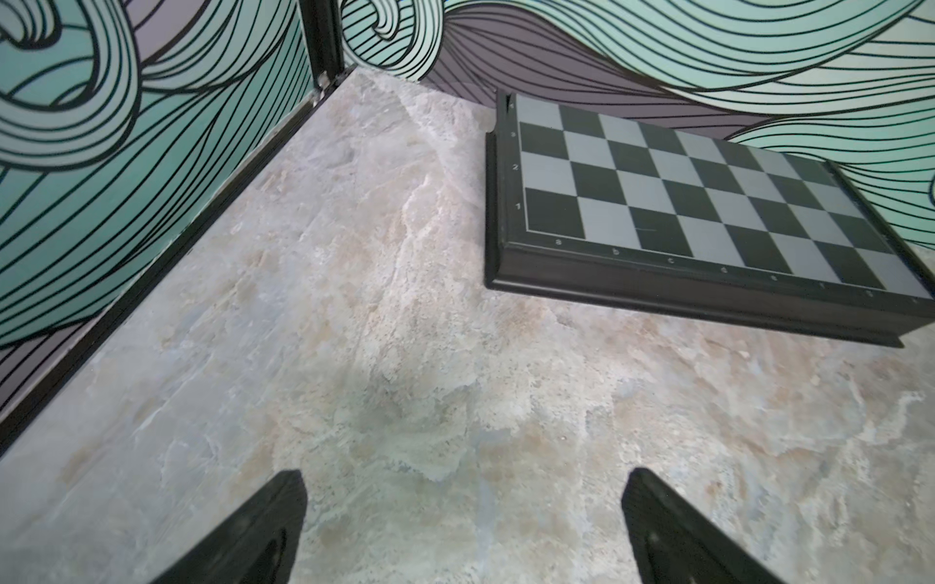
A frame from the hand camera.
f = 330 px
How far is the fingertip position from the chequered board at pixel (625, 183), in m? Around 0.247 metres, I'd say.
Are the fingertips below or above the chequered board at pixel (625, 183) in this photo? In the photo, the fingertips are below the chequered board at pixel (625, 183).
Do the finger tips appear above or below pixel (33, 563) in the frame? In the frame, the finger tips are above pixel (33, 563).
